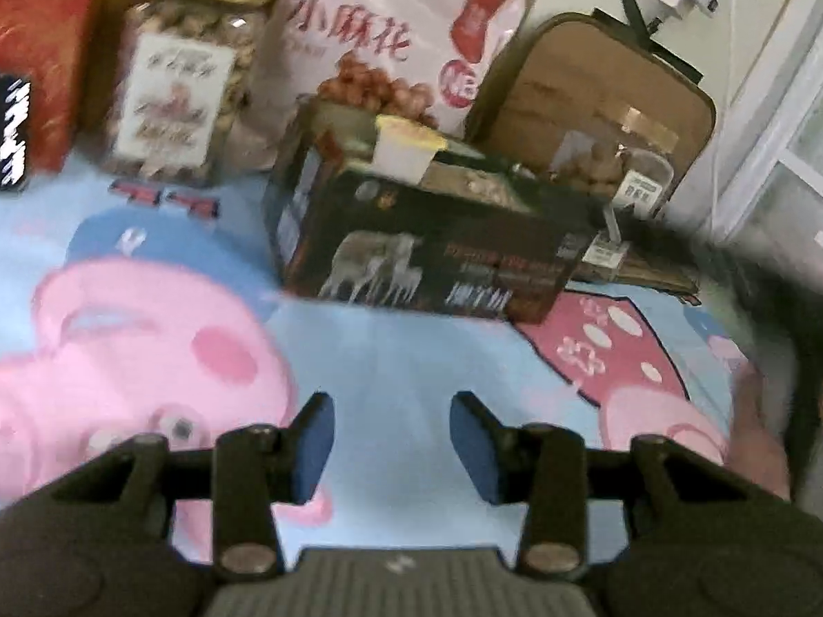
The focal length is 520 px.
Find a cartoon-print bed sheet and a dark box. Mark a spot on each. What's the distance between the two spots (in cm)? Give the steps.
Cartoon-print bed sheet: at (9, 338), depth ≈ 17.6 cm
Dark box: at (481, 241), depth ≈ 30.7 cm
Difference across the image ≈ 22.5 cm
Depth difference = 30.7 − 17.6 = 13.1 cm
Distance = √(difference across the image² + depth difference²) = √(22.5² + 13.1²) = 26.0 cm
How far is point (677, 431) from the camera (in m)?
0.340
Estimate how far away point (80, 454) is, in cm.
15.8
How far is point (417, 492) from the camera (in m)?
0.215
